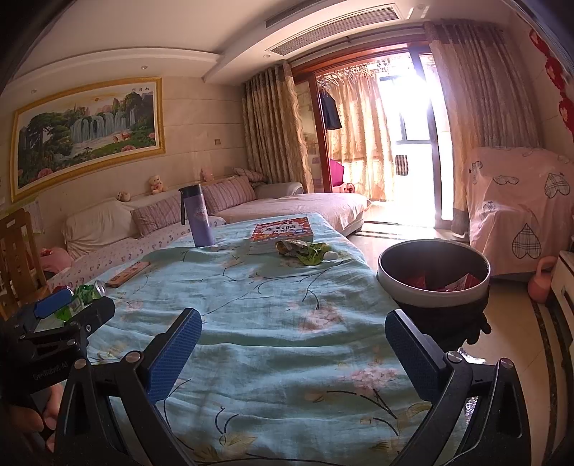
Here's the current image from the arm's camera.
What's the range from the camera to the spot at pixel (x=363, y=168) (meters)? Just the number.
3.517
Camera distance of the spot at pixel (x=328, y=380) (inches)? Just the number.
6.7
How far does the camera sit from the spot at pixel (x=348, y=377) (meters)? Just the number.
0.170
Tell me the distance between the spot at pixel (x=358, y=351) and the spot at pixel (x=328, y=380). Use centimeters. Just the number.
4.9
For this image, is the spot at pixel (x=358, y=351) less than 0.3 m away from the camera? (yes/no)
yes
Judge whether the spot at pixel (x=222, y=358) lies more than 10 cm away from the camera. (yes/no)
yes
